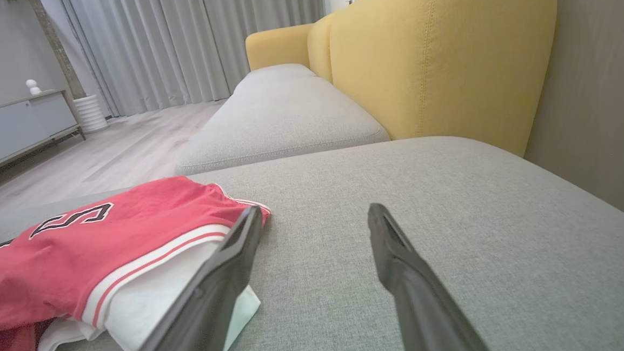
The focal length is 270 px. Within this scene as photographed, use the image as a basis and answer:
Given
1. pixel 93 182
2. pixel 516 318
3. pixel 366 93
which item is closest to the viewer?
pixel 516 318

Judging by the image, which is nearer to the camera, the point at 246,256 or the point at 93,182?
the point at 246,256

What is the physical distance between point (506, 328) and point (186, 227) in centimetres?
23.7

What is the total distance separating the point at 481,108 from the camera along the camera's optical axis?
0.58 metres

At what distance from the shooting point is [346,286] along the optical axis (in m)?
0.21

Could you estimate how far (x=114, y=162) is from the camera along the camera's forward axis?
1789 mm

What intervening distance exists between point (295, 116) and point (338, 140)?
0.566 ft

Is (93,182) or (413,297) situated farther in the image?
(93,182)

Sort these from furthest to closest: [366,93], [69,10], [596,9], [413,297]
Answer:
[69,10], [366,93], [596,9], [413,297]

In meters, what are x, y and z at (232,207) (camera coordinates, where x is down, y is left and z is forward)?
(0.030, 0.073, 0.243)

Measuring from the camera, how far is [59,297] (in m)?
0.17

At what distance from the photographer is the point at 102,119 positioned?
2.85 meters

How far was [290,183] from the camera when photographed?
1.185 ft

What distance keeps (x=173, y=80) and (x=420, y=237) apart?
386.1 cm

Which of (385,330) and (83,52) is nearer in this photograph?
(385,330)

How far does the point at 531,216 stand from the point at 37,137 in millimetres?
3006

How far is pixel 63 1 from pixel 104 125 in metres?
1.41

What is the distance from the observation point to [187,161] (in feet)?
2.10

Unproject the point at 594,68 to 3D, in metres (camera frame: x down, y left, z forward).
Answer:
(-0.200, -0.525, 0.480)

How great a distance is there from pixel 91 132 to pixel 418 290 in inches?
143.51

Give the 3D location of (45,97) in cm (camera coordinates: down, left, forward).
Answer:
(-65.9, 223.7, 218.4)

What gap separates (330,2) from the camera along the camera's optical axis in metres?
2.80

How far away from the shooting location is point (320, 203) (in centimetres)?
30.9
